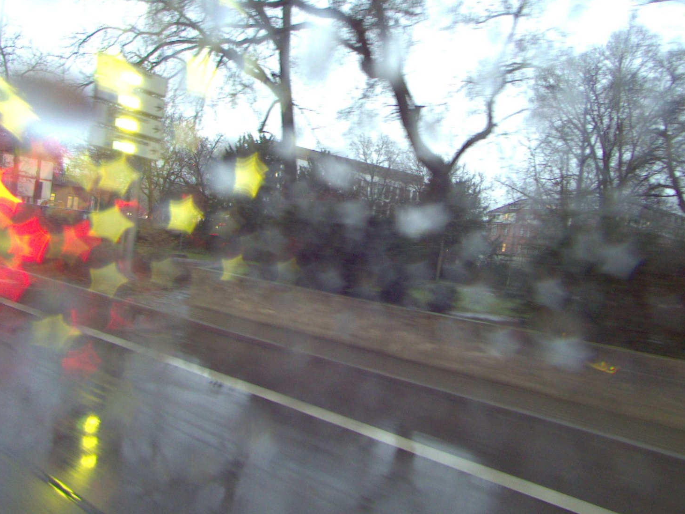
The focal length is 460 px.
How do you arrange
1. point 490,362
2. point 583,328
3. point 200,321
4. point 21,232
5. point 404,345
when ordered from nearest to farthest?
1. point 490,362
2. point 404,345
3. point 583,328
4. point 200,321
5. point 21,232

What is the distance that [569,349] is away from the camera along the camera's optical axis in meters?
5.93

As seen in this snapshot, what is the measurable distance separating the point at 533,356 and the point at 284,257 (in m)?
5.53

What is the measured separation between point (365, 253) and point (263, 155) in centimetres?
2654

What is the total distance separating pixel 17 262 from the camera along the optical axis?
13.1m

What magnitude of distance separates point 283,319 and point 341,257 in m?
1.68

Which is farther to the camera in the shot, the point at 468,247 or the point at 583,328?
the point at 468,247

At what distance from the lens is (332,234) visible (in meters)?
9.35

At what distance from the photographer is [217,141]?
42.2ft

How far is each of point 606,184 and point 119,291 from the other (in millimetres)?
19528

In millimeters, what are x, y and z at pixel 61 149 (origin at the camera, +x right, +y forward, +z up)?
(-6746, 11215, 2485)

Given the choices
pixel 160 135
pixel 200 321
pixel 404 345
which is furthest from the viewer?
pixel 160 135

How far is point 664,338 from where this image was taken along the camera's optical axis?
6570mm

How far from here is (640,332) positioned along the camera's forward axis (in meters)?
6.79

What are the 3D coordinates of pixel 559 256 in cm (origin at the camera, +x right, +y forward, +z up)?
(360, 760, 0)

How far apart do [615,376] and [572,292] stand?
1.79 meters

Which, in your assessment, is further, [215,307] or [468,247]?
[468,247]

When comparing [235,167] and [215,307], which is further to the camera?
[235,167]

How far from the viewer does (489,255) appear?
4918cm

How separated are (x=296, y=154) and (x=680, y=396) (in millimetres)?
17257

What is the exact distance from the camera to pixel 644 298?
22.0 ft

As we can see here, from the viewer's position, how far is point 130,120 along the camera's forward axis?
11920 millimetres

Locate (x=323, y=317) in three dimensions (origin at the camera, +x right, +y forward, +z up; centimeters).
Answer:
(-33, 798, -101)
